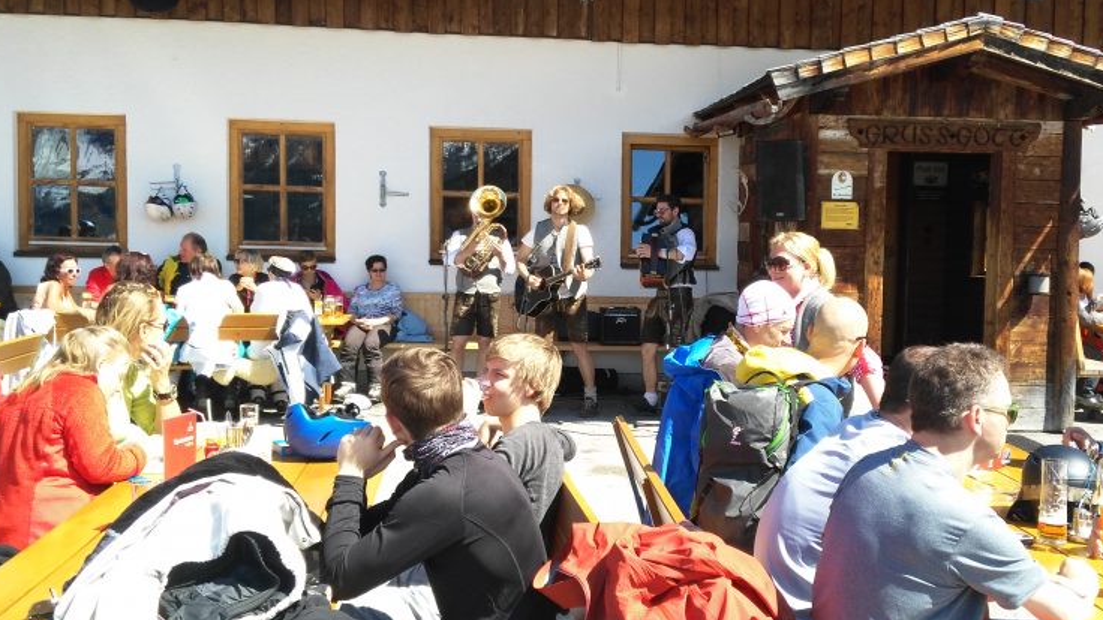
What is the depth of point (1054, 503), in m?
3.516
